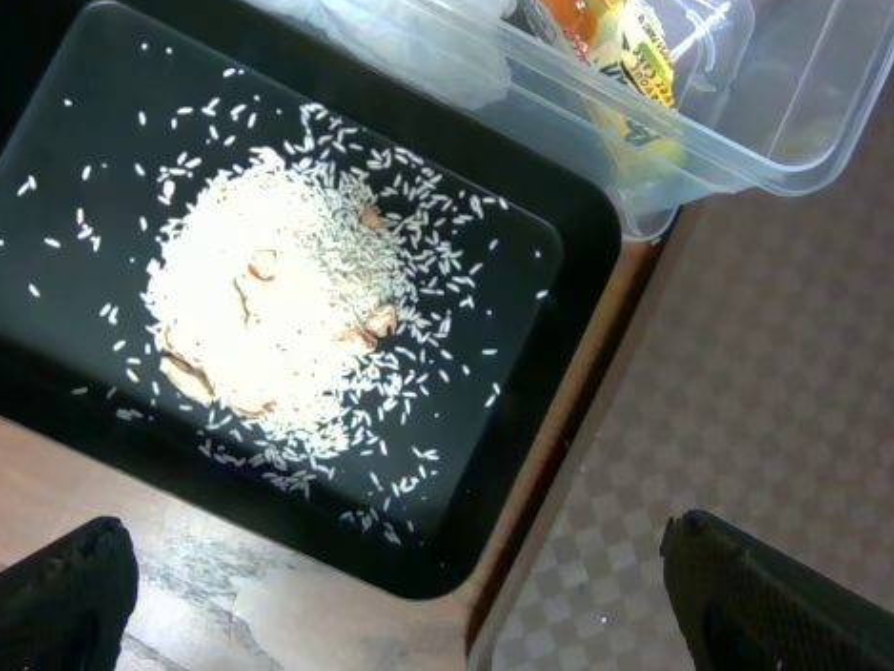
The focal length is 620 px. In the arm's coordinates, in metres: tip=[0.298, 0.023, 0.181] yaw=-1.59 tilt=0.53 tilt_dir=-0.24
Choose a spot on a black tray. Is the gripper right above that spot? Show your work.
Black tray: at (12, 347)
Spot straight below the gripper: (340, 425)
Error right in the image ~ -0.144 m
Error up in the image ~ 0.033 m
Image right, in the arm's axes = (cos(yaw), sin(yaw)) = (cos(-1.59), sin(-1.59)) = (-0.019, -1.000)
Image up, in the arm's axes = (-sin(yaw), cos(yaw)) = (1.000, -0.019)
Move = error right * image right + error up * image up = -0.144 * (-0.019, -1.000) + 0.033 * (1.000, -0.019) = (0.036, 0.143) m
Goal = tip + move = (0.298, 0.023) + (0.036, 0.143) = (0.334, 0.166) m
Length of the move = sqrt(0.036**2 + 0.143**2) = 0.147 m
Lined up (within 0.02 m)? 0.147 >= 0.02, so no
